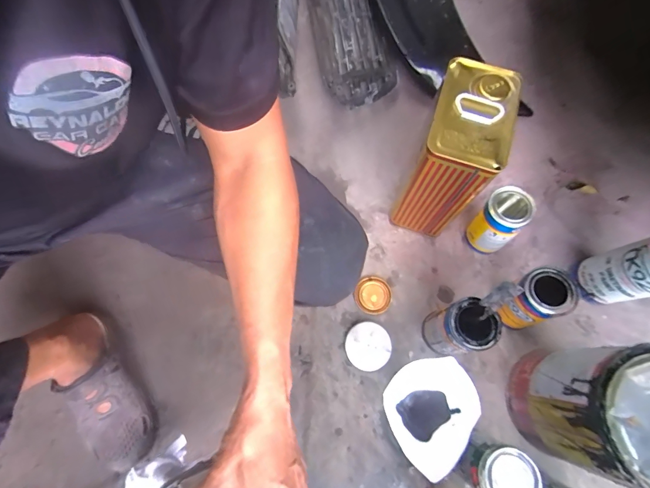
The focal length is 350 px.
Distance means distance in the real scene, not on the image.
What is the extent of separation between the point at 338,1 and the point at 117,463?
0.992 metres

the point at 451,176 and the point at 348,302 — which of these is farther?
the point at 348,302

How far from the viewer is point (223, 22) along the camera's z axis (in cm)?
23.3

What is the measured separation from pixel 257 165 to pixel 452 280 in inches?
17.94

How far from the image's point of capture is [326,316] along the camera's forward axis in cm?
60.9

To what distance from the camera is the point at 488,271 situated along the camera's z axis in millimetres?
646

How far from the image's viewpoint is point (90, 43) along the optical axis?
19.4 centimetres

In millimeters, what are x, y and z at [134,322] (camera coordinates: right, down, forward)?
(-343, 141, 626)

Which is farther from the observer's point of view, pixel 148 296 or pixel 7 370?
pixel 148 296

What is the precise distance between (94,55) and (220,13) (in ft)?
0.270

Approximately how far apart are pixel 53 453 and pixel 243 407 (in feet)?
1.573

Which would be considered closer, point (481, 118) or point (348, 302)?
point (481, 118)

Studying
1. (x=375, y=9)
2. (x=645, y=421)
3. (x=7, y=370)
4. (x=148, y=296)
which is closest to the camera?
(x=645, y=421)

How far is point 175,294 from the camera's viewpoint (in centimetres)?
64.9

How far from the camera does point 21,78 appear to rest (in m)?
0.193

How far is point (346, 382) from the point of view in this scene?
57.9 cm

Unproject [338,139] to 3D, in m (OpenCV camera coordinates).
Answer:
(0.029, -0.221, 0.738)

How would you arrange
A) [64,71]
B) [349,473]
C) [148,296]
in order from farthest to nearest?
[148,296], [349,473], [64,71]

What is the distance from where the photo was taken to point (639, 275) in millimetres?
504

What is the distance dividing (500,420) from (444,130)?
1.526ft

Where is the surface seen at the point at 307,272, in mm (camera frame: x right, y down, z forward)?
(-21, 35, 417)

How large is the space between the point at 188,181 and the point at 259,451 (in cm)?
29.0

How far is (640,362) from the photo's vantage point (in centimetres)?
39.1
